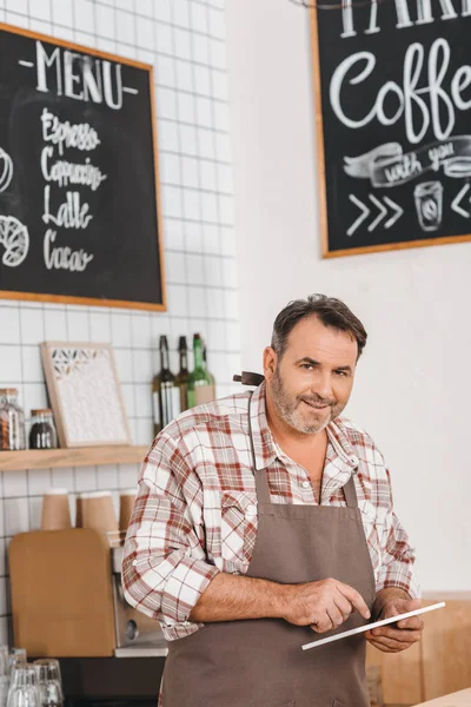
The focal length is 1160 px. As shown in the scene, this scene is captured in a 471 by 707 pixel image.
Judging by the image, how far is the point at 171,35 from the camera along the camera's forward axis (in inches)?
187

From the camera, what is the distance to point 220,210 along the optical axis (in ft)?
16.2

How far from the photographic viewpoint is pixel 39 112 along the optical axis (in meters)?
4.08

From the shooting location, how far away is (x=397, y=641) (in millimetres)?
2496

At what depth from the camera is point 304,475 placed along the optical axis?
2516 mm

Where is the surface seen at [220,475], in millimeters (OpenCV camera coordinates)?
(-31, 255, 2426)

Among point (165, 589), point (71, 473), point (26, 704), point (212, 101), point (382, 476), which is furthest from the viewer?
point (212, 101)

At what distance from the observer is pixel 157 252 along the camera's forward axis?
4527 millimetres

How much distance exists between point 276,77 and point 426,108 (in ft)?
2.38

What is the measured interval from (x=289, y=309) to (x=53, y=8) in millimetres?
2169

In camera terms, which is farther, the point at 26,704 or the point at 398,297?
the point at 398,297

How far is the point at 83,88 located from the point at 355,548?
2363 mm

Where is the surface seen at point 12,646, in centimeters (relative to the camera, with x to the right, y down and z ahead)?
(-73, 95, 378)

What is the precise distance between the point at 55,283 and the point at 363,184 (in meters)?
1.34

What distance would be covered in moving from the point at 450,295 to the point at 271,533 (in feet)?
7.21

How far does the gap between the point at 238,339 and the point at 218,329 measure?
0.14m

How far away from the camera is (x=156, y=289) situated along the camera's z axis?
4484mm

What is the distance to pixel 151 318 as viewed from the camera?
448 cm

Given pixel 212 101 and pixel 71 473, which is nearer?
pixel 71 473

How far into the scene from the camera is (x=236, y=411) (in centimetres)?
254

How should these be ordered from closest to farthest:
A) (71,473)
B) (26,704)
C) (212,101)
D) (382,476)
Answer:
(382,476) → (26,704) → (71,473) → (212,101)

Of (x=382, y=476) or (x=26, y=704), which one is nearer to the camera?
(x=382, y=476)

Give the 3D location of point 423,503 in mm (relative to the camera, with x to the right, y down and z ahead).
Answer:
(719, 575, 4445)
